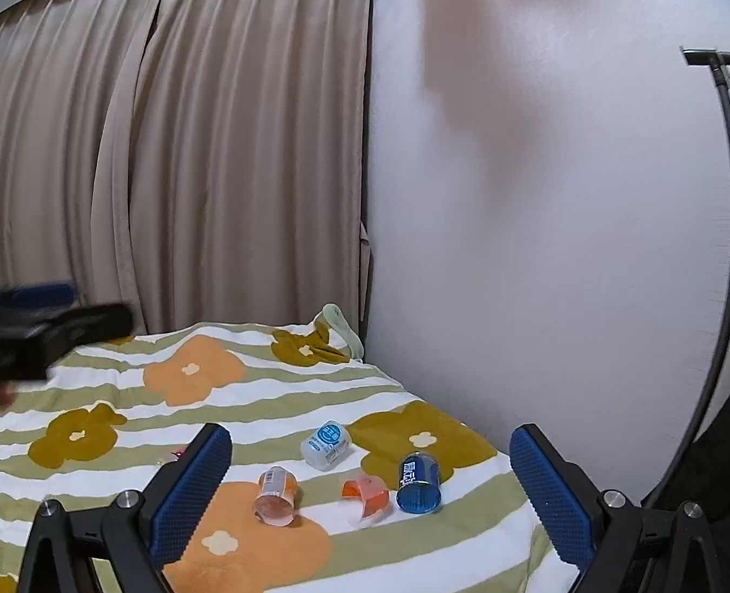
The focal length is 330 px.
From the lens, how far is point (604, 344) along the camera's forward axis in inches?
20.30

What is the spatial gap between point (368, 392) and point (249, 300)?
676mm

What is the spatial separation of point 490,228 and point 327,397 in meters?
0.56

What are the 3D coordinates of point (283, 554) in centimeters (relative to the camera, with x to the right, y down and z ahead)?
(-10.4, 31.7, 31.2)

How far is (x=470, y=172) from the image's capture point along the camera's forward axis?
2.644ft

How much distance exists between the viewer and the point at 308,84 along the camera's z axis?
115.3 centimetres

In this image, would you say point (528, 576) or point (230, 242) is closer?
point (528, 576)

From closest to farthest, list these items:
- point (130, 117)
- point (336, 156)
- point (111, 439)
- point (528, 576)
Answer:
point (528, 576)
point (111, 439)
point (130, 117)
point (336, 156)

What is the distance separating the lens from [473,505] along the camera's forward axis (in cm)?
40.1

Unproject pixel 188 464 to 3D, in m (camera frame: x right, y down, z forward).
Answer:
(-0.053, 0.049, 0.080)

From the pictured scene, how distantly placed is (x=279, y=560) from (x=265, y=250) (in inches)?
41.81

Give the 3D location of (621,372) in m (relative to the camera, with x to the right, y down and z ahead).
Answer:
(0.483, 0.130, 0.479)

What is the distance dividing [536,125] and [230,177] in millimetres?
995

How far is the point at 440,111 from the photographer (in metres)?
0.87

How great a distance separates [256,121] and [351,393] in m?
1.04

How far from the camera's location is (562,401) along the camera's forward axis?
599 mm

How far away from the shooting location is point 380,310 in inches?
49.68

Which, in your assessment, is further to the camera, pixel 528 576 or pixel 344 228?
pixel 344 228

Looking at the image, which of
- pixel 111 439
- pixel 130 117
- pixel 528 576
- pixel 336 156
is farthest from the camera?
pixel 336 156

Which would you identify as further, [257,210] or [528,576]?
[257,210]

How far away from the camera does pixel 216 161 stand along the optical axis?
3.538ft

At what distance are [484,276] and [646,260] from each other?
1.374ft

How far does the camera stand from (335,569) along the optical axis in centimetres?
29.6
